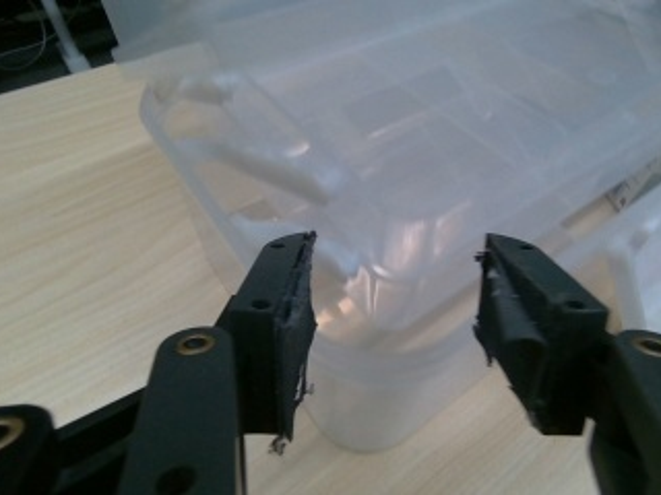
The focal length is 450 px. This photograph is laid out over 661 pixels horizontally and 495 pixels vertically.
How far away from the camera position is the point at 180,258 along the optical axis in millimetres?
282

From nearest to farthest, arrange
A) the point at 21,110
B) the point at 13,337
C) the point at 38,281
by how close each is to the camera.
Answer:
the point at 13,337
the point at 38,281
the point at 21,110

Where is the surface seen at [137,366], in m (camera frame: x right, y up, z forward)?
(-0.099, -0.061, 0.236)

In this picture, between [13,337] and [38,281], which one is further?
[38,281]

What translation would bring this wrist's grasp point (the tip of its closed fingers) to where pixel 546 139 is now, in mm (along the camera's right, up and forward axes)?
(109, 71, 141)

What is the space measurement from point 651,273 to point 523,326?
0.158m

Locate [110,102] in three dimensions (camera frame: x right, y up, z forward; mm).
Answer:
(-187, 124, 393)

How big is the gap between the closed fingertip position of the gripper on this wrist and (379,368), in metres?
0.034

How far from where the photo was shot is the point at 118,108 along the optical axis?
387 millimetres

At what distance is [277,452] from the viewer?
0.203 m

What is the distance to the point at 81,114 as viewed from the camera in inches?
15.03

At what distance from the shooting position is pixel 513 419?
0.213 m

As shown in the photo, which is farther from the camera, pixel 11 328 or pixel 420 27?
pixel 420 27

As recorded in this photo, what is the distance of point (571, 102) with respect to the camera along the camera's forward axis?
27.3 cm

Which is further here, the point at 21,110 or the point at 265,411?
the point at 21,110

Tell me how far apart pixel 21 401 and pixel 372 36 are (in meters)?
0.296

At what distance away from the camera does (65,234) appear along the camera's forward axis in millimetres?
296

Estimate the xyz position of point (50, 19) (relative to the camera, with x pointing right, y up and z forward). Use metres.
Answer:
(-1.092, 0.895, 1.820)

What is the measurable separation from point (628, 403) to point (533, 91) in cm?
26.6

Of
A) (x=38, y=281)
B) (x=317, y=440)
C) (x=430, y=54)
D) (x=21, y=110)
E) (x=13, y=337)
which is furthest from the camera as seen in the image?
(x=21, y=110)

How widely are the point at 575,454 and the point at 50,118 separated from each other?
0.435 metres

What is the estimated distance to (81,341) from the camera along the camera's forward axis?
0.246 metres

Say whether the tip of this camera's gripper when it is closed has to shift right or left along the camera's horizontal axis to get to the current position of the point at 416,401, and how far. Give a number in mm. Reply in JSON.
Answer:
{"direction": "right", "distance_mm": 25}

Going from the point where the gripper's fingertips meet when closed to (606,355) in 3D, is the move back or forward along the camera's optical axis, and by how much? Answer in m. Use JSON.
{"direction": "back", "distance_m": 0.044}

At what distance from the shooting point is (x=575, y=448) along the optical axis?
20.1cm

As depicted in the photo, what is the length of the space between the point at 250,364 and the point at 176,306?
197 millimetres

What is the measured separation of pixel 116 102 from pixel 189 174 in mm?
250
